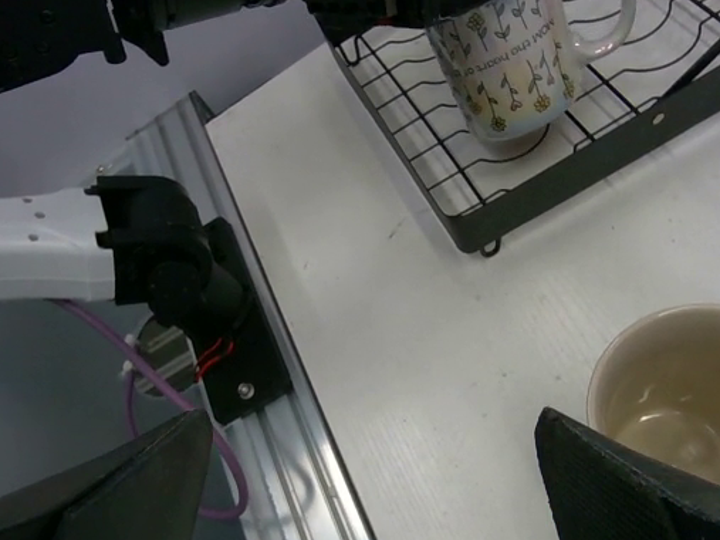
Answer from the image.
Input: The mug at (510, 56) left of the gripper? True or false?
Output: False.
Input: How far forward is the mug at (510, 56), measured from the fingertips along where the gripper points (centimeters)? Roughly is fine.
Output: 27cm.
